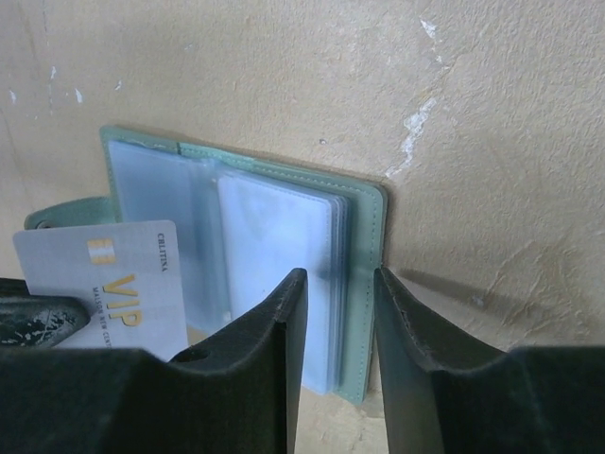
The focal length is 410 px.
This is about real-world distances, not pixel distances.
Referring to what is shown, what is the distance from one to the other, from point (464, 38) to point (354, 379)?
5.63 inches

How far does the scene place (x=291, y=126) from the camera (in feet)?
0.516

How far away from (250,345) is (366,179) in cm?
8.4

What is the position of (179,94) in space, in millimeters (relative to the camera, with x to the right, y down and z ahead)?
(-53, -58, 186)

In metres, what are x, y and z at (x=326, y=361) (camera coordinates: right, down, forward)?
(0.011, 0.059, 0.178)

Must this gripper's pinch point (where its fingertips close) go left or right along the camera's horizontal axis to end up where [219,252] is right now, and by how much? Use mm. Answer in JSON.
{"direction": "left", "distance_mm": 52}

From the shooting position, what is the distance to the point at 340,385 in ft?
0.621

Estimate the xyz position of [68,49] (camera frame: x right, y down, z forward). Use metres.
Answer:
(-0.118, -0.090, 0.220)

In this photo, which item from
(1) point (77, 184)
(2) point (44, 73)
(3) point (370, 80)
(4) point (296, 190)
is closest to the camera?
(3) point (370, 80)

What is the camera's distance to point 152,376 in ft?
0.128

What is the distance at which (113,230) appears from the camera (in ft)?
0.557

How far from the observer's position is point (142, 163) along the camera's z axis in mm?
206

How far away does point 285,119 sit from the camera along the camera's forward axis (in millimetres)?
158

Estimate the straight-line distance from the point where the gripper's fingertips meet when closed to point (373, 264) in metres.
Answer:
0.015

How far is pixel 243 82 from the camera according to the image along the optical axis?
16.3 cm

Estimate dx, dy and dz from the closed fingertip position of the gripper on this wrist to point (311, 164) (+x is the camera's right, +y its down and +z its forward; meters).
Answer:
(-0.010, -0.042, 0.009)

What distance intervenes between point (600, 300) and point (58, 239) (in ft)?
0.618

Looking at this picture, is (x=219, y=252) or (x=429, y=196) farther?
(x=219, y=252)

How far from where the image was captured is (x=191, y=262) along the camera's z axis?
212 mm

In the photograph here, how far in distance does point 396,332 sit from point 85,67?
0.209 meters

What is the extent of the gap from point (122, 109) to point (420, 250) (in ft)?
0.529

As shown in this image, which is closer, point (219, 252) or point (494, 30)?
point (494, 30)

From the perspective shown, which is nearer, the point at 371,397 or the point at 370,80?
the point at 370,80

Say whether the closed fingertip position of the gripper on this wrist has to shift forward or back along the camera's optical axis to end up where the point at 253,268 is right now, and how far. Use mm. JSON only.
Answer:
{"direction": "forward", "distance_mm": 36}

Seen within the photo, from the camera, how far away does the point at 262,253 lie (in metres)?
0.176

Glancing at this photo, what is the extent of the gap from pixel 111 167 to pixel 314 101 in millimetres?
132

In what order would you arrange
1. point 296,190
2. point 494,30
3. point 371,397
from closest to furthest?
1. point 494,30
2. point 296,190
3. point 371,397
